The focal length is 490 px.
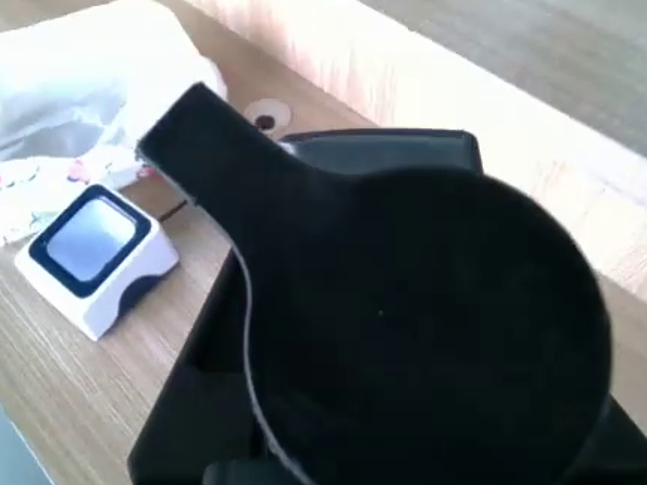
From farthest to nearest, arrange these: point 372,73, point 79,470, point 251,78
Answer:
1. point 251,78
2. point 372,73
3. point 79,470

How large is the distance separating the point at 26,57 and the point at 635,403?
701 millimetres

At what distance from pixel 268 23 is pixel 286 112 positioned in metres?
0.111

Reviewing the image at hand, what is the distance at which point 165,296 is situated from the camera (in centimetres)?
46.2

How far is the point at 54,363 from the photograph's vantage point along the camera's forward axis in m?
0.422

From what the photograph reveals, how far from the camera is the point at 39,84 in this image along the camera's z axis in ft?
1.811

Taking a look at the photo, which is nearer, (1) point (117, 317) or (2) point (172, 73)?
(1) point (117, 317)

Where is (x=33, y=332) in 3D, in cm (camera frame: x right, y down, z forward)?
(-26.6, 8.2, 43.6)

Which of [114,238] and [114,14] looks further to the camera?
[114,14]

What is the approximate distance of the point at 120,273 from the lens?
40.5 centimetres

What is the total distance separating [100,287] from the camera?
39.8 centimetres

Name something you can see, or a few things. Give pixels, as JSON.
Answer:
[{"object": "black pack", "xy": [417, 326]}]

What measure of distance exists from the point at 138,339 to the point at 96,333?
0.118ft

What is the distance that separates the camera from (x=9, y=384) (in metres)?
0.410

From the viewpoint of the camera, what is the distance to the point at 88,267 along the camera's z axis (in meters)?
0.408

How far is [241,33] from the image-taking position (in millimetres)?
655

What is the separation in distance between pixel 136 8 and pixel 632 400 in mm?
649

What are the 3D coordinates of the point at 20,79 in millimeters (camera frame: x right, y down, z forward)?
(-343, -184, 540)
